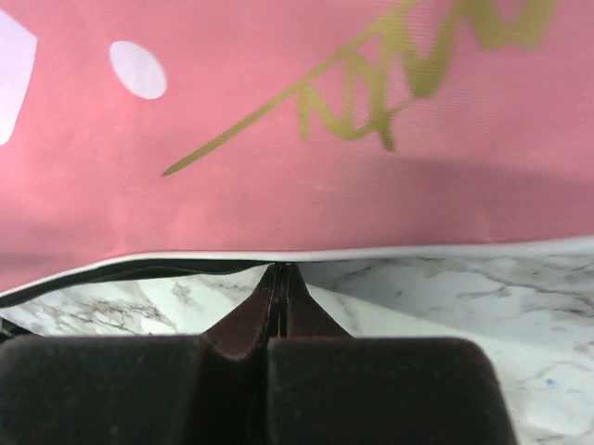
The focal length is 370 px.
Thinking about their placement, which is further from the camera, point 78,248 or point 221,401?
point 78,248

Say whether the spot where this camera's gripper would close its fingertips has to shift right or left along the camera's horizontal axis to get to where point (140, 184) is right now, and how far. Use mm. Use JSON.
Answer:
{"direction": "left", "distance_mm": 56}

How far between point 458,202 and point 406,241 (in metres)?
0.02

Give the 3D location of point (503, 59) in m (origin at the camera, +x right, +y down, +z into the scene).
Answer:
(0.045, -0.036, 0.080)

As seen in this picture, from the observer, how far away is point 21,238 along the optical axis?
0.600 feet

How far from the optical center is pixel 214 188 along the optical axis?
13.1 cm

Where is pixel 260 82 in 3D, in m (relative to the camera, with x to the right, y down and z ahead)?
(-0.011, -0.041, 0.105)

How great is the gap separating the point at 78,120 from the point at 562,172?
157mm

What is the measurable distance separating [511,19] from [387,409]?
0.08m

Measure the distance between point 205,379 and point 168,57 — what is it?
104 mm

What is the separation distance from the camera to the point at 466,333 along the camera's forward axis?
0.13 m

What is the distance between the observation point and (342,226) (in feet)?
0.38

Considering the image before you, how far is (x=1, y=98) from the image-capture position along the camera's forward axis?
5.53 inches

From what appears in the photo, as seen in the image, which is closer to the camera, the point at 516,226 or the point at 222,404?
the point at 222,404

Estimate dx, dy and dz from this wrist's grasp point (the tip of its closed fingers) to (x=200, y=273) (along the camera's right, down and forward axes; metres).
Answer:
(-0.042, 0.004, 0.026)

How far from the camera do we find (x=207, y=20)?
10.1 centimetres

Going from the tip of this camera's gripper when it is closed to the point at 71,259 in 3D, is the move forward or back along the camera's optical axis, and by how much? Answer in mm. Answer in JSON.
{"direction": "forward", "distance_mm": 31}

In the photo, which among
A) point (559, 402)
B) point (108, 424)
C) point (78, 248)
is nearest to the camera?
point (108, 424)

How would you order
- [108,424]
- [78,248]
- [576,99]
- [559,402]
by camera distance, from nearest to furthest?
[108,424]
[576,99]
[559,402]
[78,248]

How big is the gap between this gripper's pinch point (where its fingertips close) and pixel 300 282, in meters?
0.03

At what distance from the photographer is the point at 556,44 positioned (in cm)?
7.5

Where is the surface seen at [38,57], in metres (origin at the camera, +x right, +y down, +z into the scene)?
(-0.091, -0.059, 0.126)

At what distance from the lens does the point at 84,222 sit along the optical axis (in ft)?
0.54

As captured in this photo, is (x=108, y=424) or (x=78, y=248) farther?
(x=78, y=248)

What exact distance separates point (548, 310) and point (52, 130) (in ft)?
0.62

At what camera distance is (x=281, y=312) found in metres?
0.10

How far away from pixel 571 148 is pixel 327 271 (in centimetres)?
8.7
